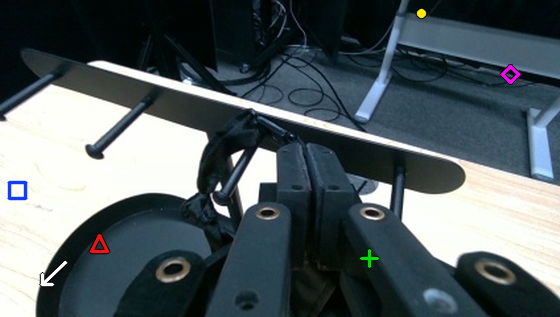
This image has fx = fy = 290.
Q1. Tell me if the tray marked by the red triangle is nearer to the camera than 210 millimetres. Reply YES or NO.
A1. NO

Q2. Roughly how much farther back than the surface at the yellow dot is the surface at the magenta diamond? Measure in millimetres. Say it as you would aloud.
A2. two hundred seventy-four millimetres

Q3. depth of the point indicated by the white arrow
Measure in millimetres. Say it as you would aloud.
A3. two hundred forty-three millimetres

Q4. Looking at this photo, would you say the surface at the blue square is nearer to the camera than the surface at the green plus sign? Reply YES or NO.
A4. NO

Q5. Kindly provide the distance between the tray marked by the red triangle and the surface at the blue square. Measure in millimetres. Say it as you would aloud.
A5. one hundred fifty-two millimetres

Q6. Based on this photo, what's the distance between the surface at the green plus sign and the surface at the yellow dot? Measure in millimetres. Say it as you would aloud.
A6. one thousand five hundred eighty-seven millimetres

